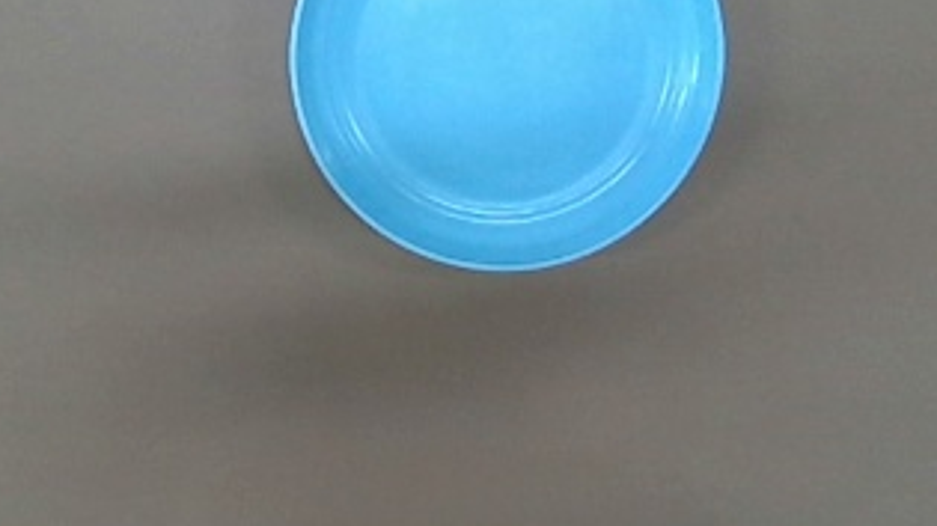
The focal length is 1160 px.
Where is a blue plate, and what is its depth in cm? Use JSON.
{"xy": [510, 22], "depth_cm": 53.8}
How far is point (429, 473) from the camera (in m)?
0.594
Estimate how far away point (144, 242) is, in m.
0.571
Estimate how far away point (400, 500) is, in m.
0.598
